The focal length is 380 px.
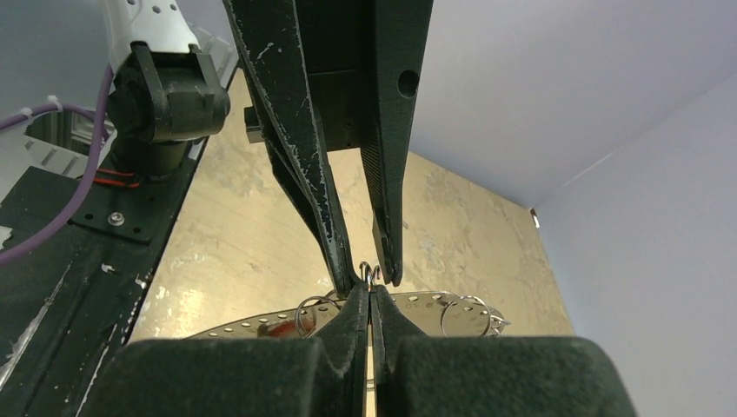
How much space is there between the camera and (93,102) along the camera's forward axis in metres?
0.420

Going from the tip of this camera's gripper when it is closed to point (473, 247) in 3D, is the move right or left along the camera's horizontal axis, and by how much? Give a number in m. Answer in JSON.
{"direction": "right", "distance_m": 0.180}

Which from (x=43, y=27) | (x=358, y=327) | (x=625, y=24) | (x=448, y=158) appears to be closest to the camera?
(x=358, y=327)

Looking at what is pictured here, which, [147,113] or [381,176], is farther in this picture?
[147,113]

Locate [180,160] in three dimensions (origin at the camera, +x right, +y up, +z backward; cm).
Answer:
(-21.5, 5.9, -41.3)

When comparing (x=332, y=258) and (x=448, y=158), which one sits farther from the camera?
(x=448, y=158)

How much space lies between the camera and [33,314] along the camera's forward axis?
29.2cm

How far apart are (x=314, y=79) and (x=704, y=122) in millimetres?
825

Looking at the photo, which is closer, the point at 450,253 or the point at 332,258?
the point at 332,258

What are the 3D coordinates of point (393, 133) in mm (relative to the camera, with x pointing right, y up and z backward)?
(6, 30, -139)

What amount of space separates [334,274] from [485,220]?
0.663m

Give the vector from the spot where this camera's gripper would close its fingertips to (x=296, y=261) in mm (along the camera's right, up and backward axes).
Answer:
(-94, -32, -312)

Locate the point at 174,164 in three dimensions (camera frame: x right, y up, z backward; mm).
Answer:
(-216, 53, -403)

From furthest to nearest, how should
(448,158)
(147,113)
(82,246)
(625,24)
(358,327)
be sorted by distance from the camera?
(448,158)
(625,24)
(82,246)
(147,113)
(358,327)

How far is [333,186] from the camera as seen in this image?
0.471ft

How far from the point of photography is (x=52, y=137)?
0.373 meters

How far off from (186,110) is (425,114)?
48.5 cm

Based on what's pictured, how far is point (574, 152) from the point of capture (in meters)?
0.807

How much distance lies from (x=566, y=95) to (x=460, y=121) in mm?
199

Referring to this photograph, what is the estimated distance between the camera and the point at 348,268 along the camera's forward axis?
0.149 meters

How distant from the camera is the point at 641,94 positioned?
0.702 m

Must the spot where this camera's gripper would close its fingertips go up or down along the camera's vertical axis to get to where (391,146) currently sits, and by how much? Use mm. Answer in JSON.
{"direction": "up", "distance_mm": 51}

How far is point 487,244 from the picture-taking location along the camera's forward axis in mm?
720

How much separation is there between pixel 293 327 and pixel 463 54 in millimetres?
597

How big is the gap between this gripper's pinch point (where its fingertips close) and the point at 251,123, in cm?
9.6

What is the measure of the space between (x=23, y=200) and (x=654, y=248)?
0.889 metres

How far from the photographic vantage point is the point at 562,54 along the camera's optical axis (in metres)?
0.642
